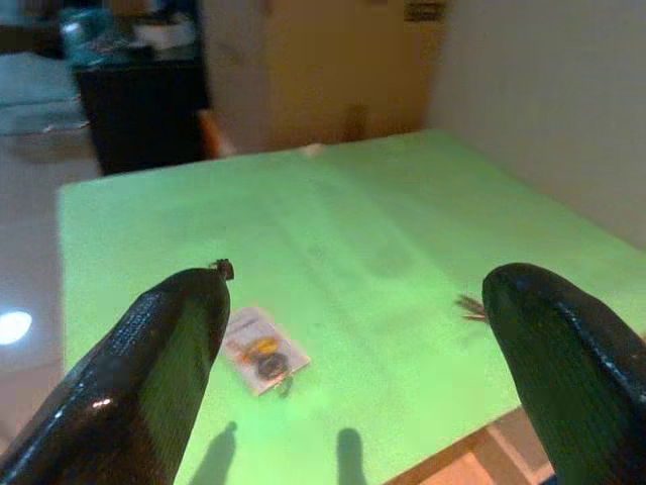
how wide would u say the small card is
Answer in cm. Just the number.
4.7

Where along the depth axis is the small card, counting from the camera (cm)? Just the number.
33.3

